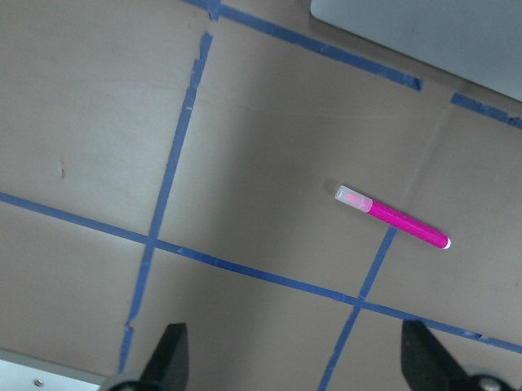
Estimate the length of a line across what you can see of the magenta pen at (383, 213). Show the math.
Real size ≈ 14.8 cm
Edge pixels: (338, 191), (450, 245)
Apparent size = √((450 - 338)² + (245 - 191)²) = 124 px
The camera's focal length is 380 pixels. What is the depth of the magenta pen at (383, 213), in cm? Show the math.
Distance from the camera = focal length · real size / apparent size = 380 · 14.8 / 124 = 45.4 cm
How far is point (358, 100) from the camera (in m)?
0.395
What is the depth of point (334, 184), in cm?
42.0
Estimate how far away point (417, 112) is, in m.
0.401
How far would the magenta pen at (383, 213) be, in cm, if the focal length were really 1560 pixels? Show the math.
Distance from the camera = focal length · real size / apparent size = 1560 · 14.8 / 124 = 186.2 cm
